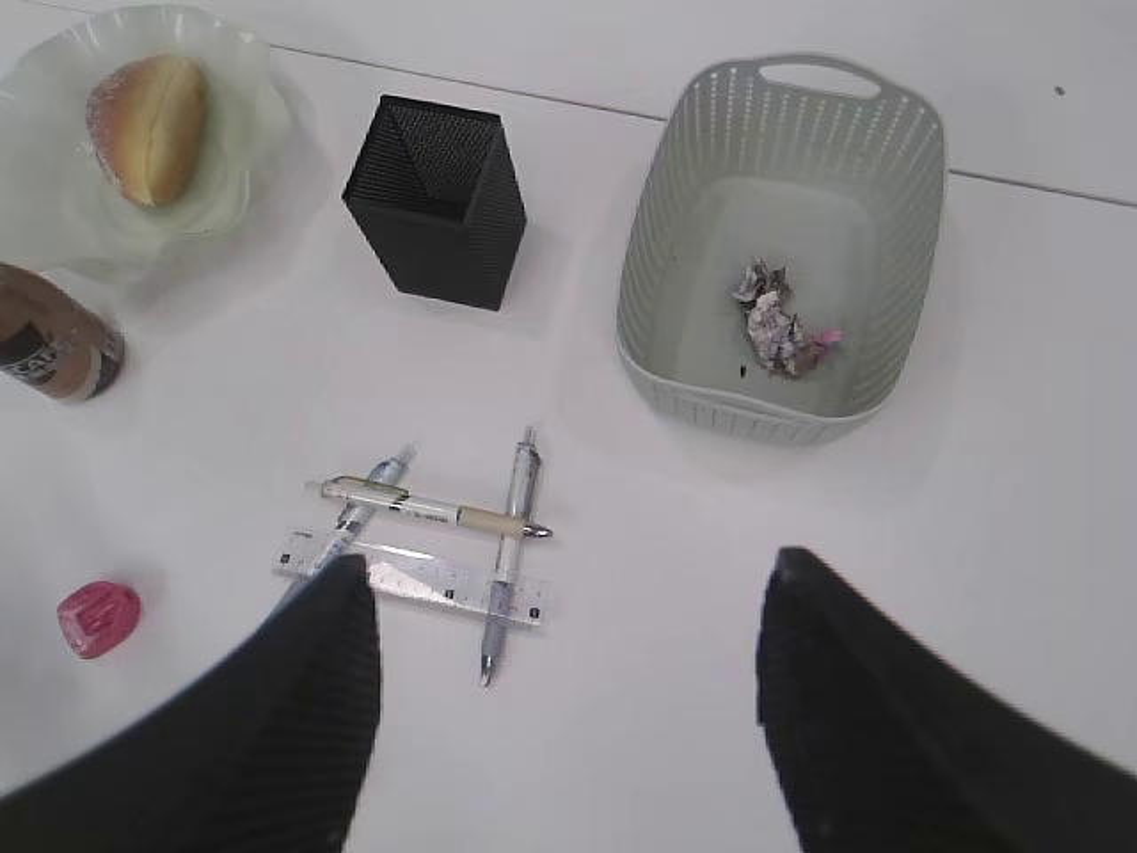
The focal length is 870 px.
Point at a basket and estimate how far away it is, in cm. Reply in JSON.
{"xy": [819, 182], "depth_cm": 56.9}
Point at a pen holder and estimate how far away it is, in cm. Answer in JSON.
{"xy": [432, 196], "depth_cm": 57.8}
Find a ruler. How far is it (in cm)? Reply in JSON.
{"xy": [413, 576], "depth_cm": 50.6}
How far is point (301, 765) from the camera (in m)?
0.088
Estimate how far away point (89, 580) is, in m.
0.529
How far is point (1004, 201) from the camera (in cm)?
56.2
